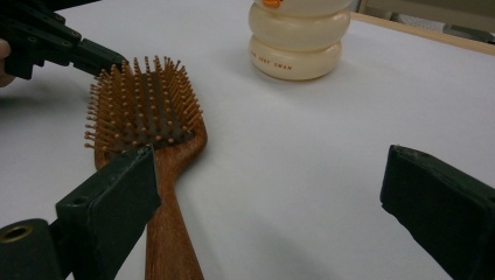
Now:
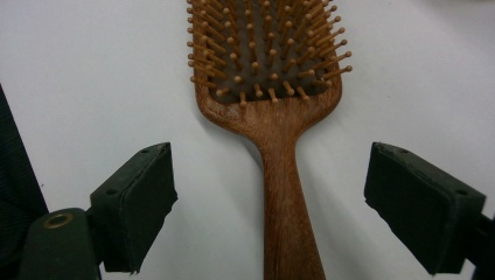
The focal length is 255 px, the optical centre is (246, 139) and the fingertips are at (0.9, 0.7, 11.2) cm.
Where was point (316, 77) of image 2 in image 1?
[186, 130]
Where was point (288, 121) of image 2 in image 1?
[165, 162]
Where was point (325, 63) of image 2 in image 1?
[192, 119]
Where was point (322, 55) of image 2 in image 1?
[190, 115]
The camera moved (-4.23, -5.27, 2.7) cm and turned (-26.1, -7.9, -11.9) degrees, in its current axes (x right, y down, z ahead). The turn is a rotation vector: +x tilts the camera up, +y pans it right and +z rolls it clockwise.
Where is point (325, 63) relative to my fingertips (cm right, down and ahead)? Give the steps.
Match in image 1: (192, 119)
Lens distortion: small
Without the rotation = (192, 119) rotated by (26.1, 7.9, 11.9) degrees = (242, -19)
Disparity in x = 242 - 325 = -83 px
Pixels from centre = 242 - 246 = -4 px
Depth = (focal length · move right - pixels from centre · move ahead) / disparity = (255 · (-4.23) - (-4) · 2.7) / (-83) = (-1078.65 - (-10.8)) / (-83) = -1067.85 / (-83) = 12.9 cm
Right of the camera = (x - centre x) · depth / focal length = (325 - 246) · 12.9 / 255 = 4.0 cm
Down from the camera = (y - centre y) · depth / focal length = (63 - 139) · 12.9 / 255 = -3.8 cm
Offset = (right, down, depth) - fingertips = (4.0, -3.8, 12.9) - (0.9, 0.7, 11.2) = (3.1, -4.5, 1.7) cm
Between the fingers? no
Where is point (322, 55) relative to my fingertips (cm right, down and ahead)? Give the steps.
Match in image 1: (190, 115)
Lens distortion: small
Without the rotation = (190, 115) rotated by (26.1, 7.9, 11.9) degrees = (240, -24)
Disparity in x = 240 - 322 = -82 px
Pixels from centre = 240 - 246 = -6 px
Depth = (focal length · move right - pixels from centre · move ahead) / disparity = (255 · (-4.23) - (-6) · 2.7) / (-82) = (-1078.65 - (-16.2)) / (-82) = -1062.45 / (-82) = 13.0 cm
Right of the camera = (x - centre x) · depth / focal length = (322 - 246) · 13.0 / 255 = 3.9 cm
Down from the camera = (y - centre y) · depth / focal length = (55 - 139) · 13.0 / 255 = -4.3 cm
Offset = (right, down, depth) - fingertips = (3.9, -4.3, 13.0) - (0.9, 0.7, 11.2) = (3.0, -5.0, 1.8) cm
Between the fingers? no
